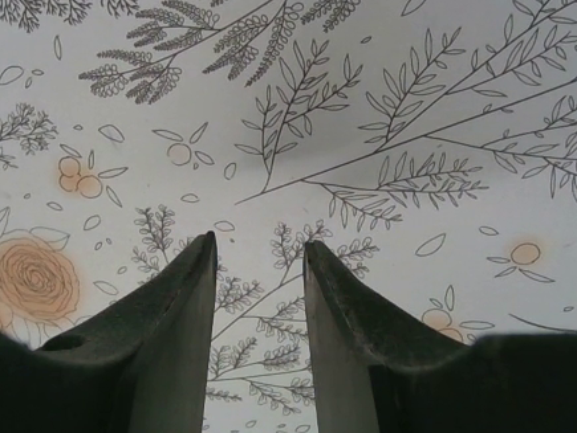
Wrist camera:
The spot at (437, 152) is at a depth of 16.0cm.
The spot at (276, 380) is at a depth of 20.8cm.
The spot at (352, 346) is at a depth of 7.5cm.
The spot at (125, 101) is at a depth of 16.5cm.
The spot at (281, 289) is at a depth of 18.9cm.
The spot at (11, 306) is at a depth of 21.0cm.
